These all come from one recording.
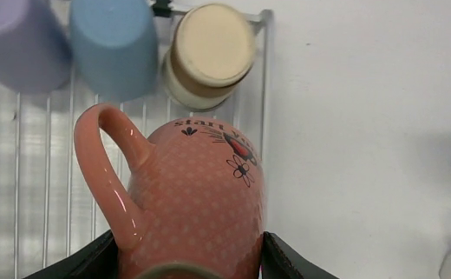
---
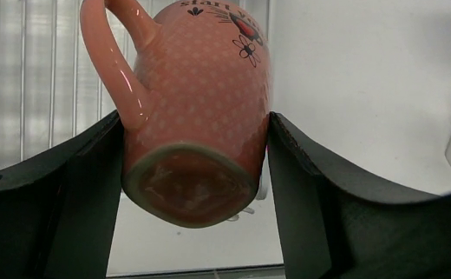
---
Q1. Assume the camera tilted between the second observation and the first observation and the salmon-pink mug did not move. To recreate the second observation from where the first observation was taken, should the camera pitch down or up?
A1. down

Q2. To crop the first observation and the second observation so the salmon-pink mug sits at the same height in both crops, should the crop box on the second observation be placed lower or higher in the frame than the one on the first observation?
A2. higher

